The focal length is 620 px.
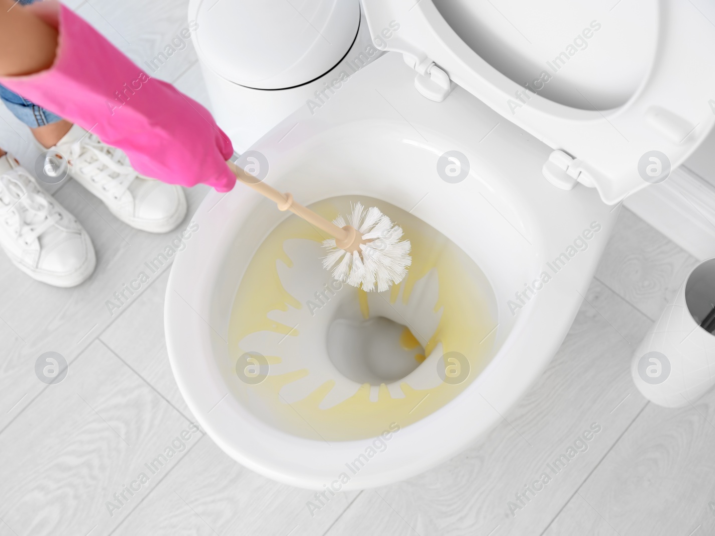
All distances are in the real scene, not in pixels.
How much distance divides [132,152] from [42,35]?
0.12 m

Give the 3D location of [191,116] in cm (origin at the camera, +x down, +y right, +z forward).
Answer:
(-12, -14, 51)

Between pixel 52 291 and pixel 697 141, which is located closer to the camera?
pixel 697 141

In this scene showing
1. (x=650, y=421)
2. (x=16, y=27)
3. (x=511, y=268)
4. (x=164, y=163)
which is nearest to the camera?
(x=16, y=27)

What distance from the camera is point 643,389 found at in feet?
3.30

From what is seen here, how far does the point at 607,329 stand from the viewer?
41.7 inches

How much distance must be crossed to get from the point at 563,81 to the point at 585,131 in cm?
6

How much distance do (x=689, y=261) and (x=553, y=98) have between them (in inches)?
22.6

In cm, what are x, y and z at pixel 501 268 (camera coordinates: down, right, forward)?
(0, 18, 76)

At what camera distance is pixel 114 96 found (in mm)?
433

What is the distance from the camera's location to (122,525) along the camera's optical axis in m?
1.02

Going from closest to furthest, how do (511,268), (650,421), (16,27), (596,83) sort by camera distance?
1. (16,27)
2. (596,83)
3. (511,268)
4. (650,421)

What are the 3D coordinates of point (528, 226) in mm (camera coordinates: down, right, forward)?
(-46, 189, 686)

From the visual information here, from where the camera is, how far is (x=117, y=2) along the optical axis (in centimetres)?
128

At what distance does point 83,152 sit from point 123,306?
0.29 meters

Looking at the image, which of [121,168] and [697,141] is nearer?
[697,141]

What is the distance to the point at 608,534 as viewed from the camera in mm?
971

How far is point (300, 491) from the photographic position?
1.02m

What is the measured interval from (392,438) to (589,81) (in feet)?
1.35

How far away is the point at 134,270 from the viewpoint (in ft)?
3.73

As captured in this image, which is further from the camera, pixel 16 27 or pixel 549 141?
pixel 549 141

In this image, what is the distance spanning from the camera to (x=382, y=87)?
744 mm
